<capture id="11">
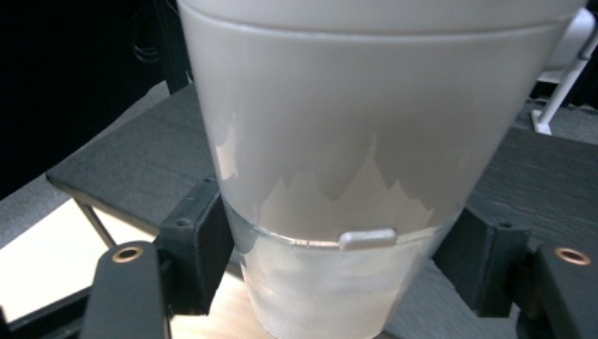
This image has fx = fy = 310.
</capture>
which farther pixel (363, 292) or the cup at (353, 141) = pixel (363, 292)
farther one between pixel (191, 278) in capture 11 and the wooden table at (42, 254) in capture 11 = wooden table at (42, 254) in capture 11
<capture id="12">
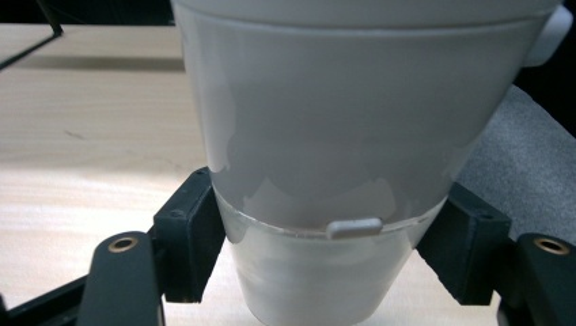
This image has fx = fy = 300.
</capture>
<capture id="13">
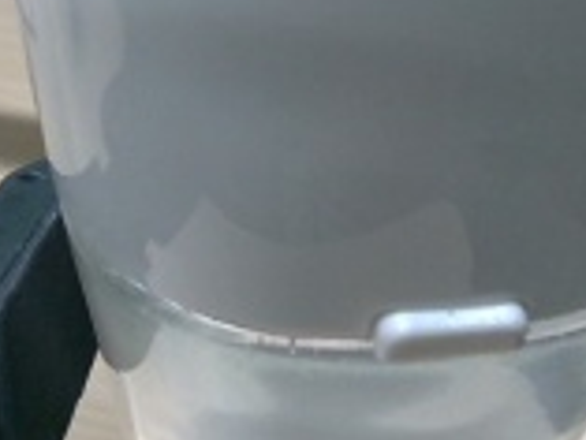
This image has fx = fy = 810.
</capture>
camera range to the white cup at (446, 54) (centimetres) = 4.8
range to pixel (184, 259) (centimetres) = 6.4
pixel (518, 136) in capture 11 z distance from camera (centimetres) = 26.7
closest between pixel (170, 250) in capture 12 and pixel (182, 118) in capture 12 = pixel (170, 250) in capture 12
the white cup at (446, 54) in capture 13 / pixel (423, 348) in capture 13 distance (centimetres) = 2.6
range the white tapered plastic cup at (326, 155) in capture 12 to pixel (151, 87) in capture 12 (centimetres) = 34.4
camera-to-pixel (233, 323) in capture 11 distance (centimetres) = 33.3
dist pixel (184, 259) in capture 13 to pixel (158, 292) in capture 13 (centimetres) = 0.6
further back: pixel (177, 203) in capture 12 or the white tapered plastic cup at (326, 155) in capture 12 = pixel (177, 203) in capture 12
